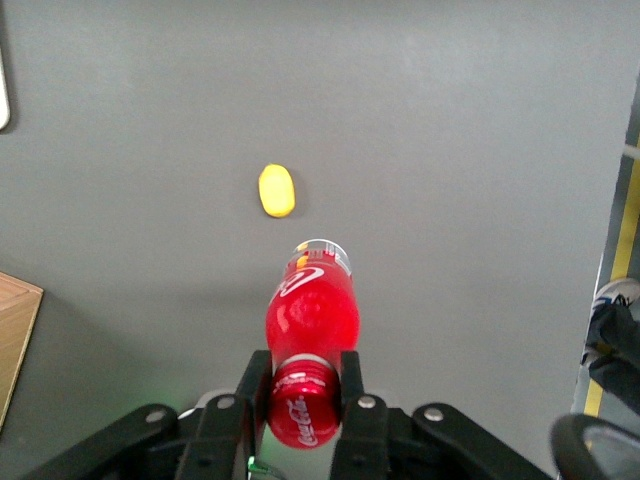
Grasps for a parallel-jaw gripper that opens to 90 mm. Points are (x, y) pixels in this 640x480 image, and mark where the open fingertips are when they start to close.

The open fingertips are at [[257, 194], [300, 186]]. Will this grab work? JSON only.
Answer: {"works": true}

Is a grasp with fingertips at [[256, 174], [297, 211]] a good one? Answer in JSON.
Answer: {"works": true}

